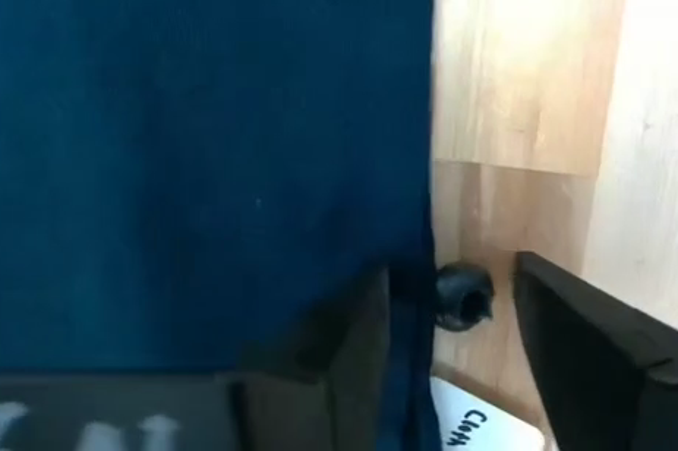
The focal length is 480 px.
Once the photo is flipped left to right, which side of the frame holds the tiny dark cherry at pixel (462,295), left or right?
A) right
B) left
B) left

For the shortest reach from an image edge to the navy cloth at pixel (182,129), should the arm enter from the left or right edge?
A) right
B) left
B) left

